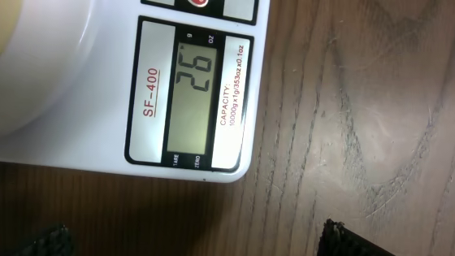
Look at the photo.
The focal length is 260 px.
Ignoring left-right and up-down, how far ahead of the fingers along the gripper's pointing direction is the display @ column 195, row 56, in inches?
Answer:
2.5 inches or so.
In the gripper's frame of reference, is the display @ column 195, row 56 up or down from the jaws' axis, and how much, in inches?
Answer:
The gripper should go 2.2 inches up.
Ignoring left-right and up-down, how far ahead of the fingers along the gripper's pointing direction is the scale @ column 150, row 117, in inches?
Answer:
1.9 inches or so.
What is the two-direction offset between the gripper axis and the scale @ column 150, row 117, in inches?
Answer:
Go 0.9 inches to the left and 1.2 inches up.
